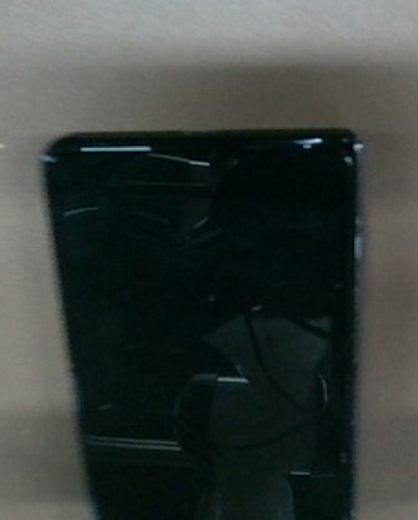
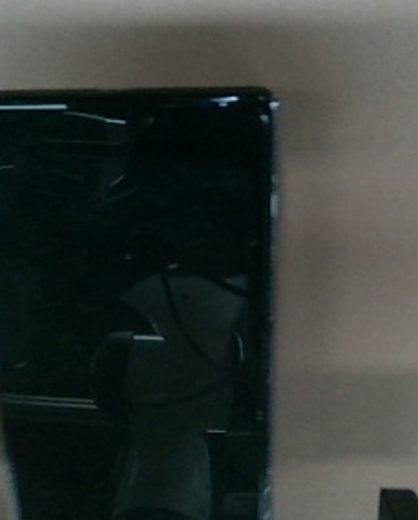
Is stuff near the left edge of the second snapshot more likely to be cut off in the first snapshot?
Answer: no
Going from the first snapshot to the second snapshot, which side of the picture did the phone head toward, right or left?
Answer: left
